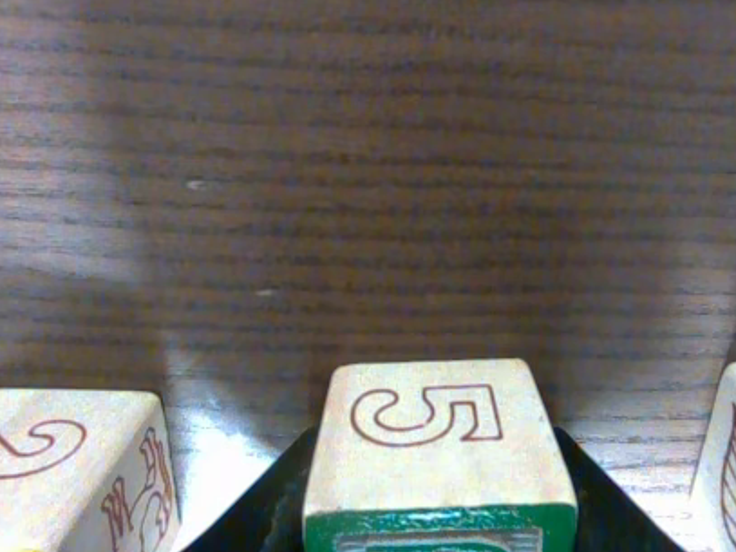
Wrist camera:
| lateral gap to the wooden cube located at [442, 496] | Right 0.3 cm. |
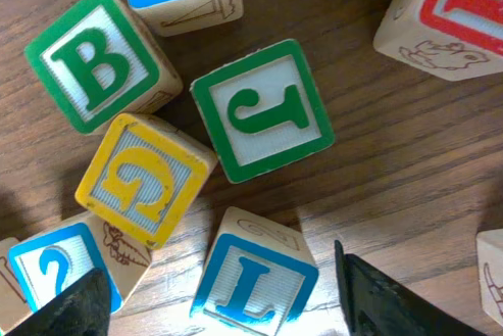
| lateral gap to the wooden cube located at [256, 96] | Right 1.1 cm. |
